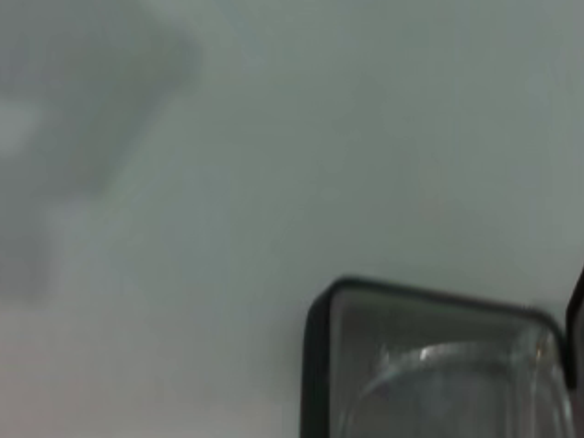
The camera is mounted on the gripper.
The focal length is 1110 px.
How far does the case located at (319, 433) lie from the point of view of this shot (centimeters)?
Approx. 25.6 centimeters

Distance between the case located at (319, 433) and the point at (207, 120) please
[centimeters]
Approx. 8.3 centimeters

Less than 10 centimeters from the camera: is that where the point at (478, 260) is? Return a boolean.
False

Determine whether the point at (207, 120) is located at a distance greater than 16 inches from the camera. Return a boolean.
False

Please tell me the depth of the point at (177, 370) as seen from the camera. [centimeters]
Approx. 25.6 centimeters

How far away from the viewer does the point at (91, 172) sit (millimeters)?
Approx. 264 millimeters

